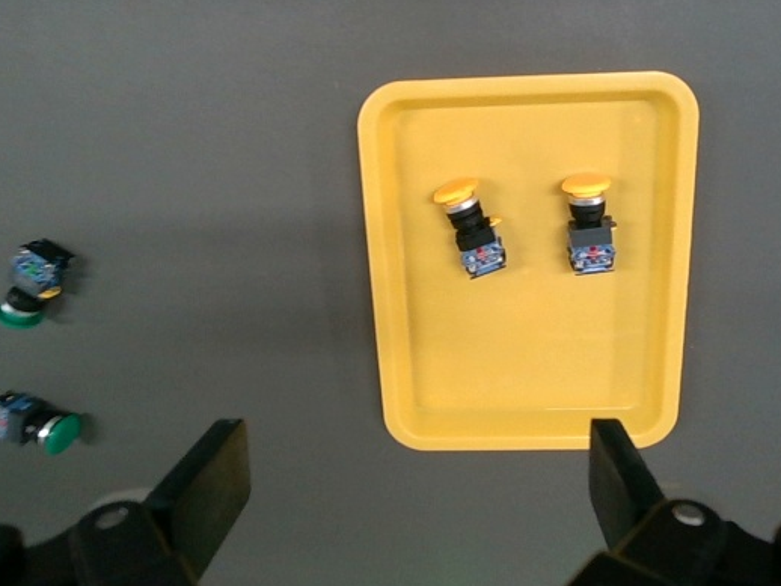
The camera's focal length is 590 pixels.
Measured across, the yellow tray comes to 10.5 inches.
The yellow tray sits 21.5 inches from the camera.
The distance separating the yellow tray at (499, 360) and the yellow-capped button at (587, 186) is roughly 7.4 inches.
